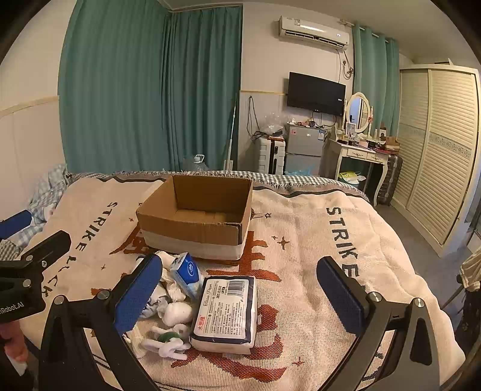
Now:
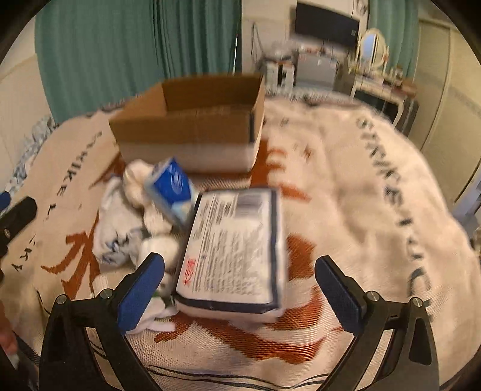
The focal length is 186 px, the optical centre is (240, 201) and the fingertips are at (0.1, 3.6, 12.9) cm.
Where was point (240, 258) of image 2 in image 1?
[230, 316]
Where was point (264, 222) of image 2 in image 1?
[244, 297]
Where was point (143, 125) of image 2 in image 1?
[165, 224]
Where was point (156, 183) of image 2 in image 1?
[177, 270]
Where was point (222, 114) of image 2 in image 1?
[220, 224]
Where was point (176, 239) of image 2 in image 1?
[189, 304]
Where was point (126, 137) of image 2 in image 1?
[150, 228]
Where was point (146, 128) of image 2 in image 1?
[167, 226]
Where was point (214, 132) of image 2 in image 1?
[215, 237]
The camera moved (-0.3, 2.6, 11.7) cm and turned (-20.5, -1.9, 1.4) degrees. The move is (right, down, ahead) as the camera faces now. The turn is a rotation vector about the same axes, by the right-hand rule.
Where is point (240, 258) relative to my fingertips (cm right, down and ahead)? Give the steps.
In image 1: (230, 316)
Lens distortion: too large to triangulate
Depth by eye: about 12.6 cm
Right of the camera = (x - centre x) * depth / focal length = (240 - 240) * 12.6 / 186 = 0.0 cm
Down from the camera = (y - centre y) * depth / focal length = (258 - 201) * 12.6 / 186 = 3.9 cm
From the fingertips = (right, down, depth) - fingertips = (0.0, 3.9, 12.6) - (0.1, 3.6, 12.9) = (-0.1, 0.3, -0.3) cm
Between the fingers? yes
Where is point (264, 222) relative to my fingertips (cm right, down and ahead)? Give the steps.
In image 1: (244, 297)
Lens distortion: small
Without the rotation = (244, 297) rotated by (20.5, 1.9, -1.4) degrees = (251, 223)
Disparity in x = 251 - 264 = -13 px
Pixels from centre = 251 - 240 = 11 px
Depth = (focal length * move right - pixels from centre * move ahead) / disparity = (186 * (-0.3) - 11 * 11.7) / (-13) = (-55.8 - 128.7) / (-13) = -184.5 / (-13) = 14.2 cm
Right of the camera = (x - centre x) * depth / focal length = (264 - 240) * 14.2 / 186 = 1.8 cm
Down from the camera = (y - centre y) * depth / focal length = (222 - 201) * 14.2 / 186 = 1.6 cm
From the fingertips = (right, down, depth) - fingertips = (1.8, 1.6, 14.2) - (0.1, 3.6, 12.9) = (1.7, -2.0, 1.3) cm
Between the fingers? no
